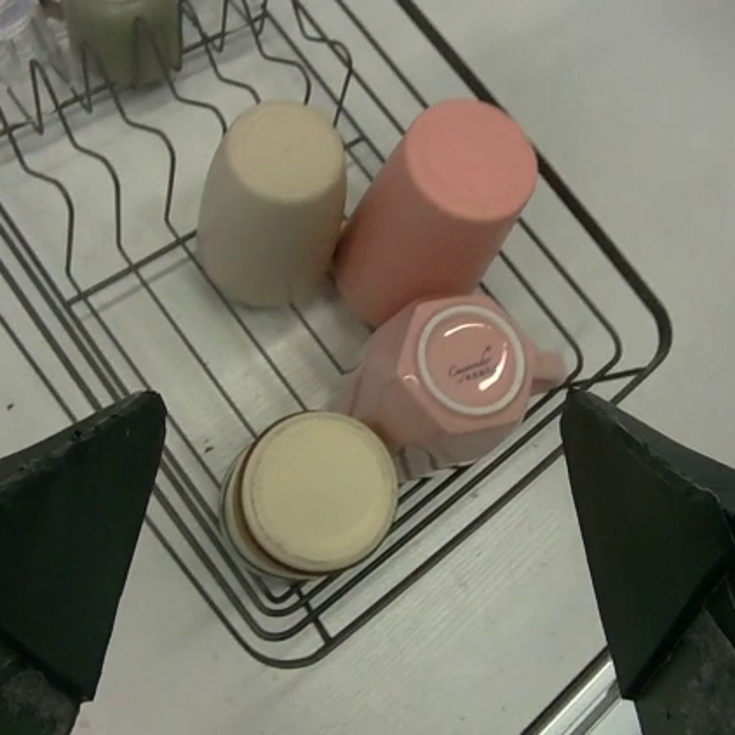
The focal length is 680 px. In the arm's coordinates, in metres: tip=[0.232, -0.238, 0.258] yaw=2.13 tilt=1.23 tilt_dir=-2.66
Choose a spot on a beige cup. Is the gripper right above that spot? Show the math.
Beige cup: pixel (272, 199)
Spot straight below the gripper: (293, 507)
Gap right in the picture ≈ -0.018 m
Gap up in the picture ≈ 0.126 m
Picture right, in the arm's axes = (cos(yaw), sin(yaw)) = (cos(2.13), sin(2.13)) = (-0.531, 0.848)
Picture up, in the arm's axes = (-sin(yaw), cos(yaw)) = (-0.848, -0.531)
Move = gap right * picture right + gap up * picture up = -0.018 * (-0.531, 0.848) + 0.126 * (-0.848, -0.531) = (-0.097, -0.082) m
New position = tip + move = (0.232, -0.238) + (-0.097, -0.082) = (0.135, -0.320) m
Length of the move = sqrt((-0.097)^2 + (-0.082)^2) = 0.127 m
Lined up (within 0.02 m)? 0.127 >= 0.02, so no
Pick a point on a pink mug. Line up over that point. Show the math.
Pink mug: pixel (446, 378)
Spot straight below the gripper: (293, 507)
Gap right in the picture ≈ 0.057 m
Gap up in the picture ≈ 0.050 m
Picture right, in the arm's axes = (cos(yaw), sin(yaw)) = (cos(2.13), sin(2.13)) = (-0.531, 0.848)
Picture up, in the arm's axes = (-sin(yaw), cos(yaw)) = (-0.848, -0.531)
Move = gap right * picture right + gap up * picture up = 0.057 * (-0.531, 0.848) + 0.050 * (-0.848, -0.531) = (-0.073, 0.022) m
New position = tip + move = (0.232, -0.238) + (-0.073, 0.022) = (0.159, -0.216) m
Length of the move = sqrt((-0.073)^2 + 0.022^2) = 0.076 m
Lined up before moving (within 0.02 m)? 0.076 >= 0.02, so no
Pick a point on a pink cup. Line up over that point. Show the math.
Pink cup: pixel (439, 211)
Spot straight below the gripper: (293, 507)
Gap right in the picture ≈ 0.049 m
Gap up in the picture ≈ 0.116 m
Picture right, in the arm's axes = (cos(yaw), sin(yaw)) = (cos(2.13), sin(2.13)) = (-0.531, 0.848)
Picture up, in the arm's axes = (-sin(yaw), cos(yaw)) = (-0.848, -0.531)
Move = gap right * picture right + gap up * picture up = 0.049 * (-0.531, 0.848) + 0.116 * (-0.848, -0.531) = (-0.124, -0.020) m
New position = tip + move = (0.232, -0.238) + (-0.124, -0.020) = (0.108, -0.258) m
Length of the move = sqrt((-0.124)^2 + (-0.020)^2) = 0.126 m
Lined up before moving (within 0.02 m)? 0.126 >= 0.02, so no
